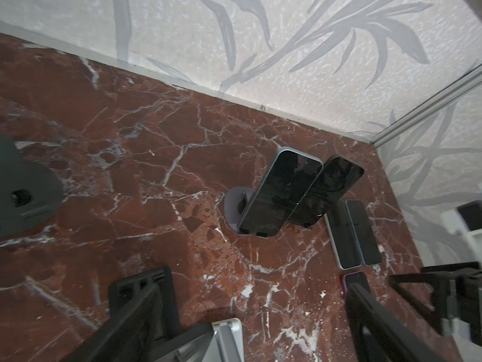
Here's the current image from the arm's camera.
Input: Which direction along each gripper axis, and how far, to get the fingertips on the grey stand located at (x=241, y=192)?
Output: left by 1.9 cm, then down by 10.2 cm, then forward by 26.9 cm
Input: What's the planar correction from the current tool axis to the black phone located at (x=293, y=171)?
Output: right by 5.6 cm, then down by 2.2 cm
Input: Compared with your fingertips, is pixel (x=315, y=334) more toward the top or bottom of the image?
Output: bottom
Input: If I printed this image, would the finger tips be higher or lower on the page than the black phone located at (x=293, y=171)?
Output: lower
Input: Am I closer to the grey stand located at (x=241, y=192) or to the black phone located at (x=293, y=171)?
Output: black phone
